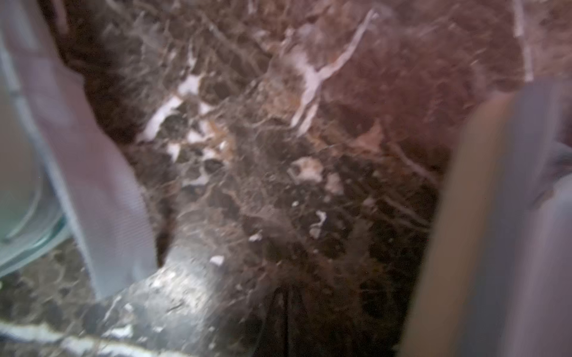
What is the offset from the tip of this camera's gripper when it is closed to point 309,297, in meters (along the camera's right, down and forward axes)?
(0.008, 0.001, 0.004)

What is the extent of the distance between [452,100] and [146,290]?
0.178 meters

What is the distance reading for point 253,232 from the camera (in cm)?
9.6

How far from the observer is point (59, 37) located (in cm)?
8.8

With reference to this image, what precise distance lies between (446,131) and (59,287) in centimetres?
19.9

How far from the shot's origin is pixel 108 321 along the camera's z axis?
0.089 metres

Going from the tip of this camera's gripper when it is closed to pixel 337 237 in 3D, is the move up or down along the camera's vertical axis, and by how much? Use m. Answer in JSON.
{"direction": "up", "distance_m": 0.026}

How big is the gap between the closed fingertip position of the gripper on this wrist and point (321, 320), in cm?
1.9

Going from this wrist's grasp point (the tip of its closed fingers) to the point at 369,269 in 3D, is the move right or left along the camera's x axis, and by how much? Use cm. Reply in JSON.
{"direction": "right", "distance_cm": 3.9}

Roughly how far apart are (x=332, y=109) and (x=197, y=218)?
8.3cm

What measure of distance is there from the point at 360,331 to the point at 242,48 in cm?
14.3

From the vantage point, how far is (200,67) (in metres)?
0.095

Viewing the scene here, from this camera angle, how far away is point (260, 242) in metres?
0.096

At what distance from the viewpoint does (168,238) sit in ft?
0.302

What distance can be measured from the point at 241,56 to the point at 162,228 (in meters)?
0.085

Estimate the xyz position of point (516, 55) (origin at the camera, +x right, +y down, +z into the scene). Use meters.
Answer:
(0.131, -0.068, 0.113)

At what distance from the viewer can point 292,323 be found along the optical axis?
0.264ft

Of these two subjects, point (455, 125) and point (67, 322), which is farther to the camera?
point (455, 125)

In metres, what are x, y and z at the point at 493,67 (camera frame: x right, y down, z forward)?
(0.117, -0.060, 0.111)

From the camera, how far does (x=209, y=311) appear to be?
9.3cm

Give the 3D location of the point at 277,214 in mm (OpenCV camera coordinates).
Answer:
(-2, 14, 98)

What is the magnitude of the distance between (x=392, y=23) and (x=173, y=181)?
0.134 m

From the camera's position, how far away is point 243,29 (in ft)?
0.319
